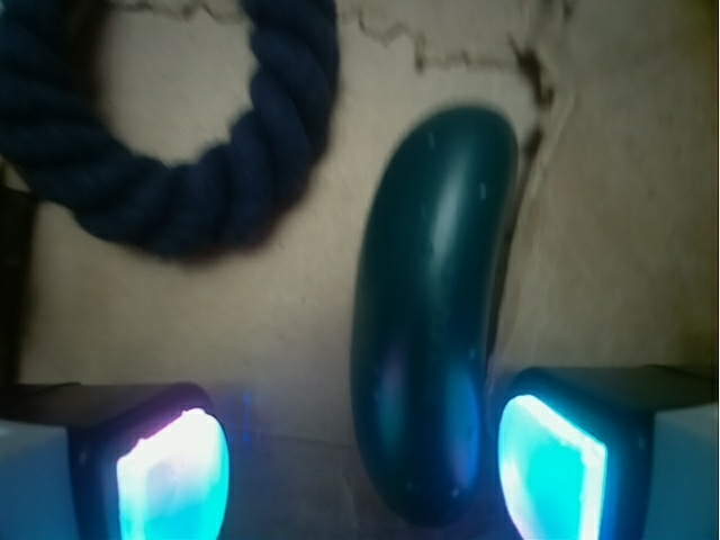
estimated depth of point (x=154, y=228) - 6.4 centimeters.
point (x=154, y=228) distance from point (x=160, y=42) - 4.7 centimeters.
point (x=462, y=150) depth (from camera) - 5.8 centimeters.
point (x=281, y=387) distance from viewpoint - 7.5 centimeters.
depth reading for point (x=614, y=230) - 7.4 centimeters.
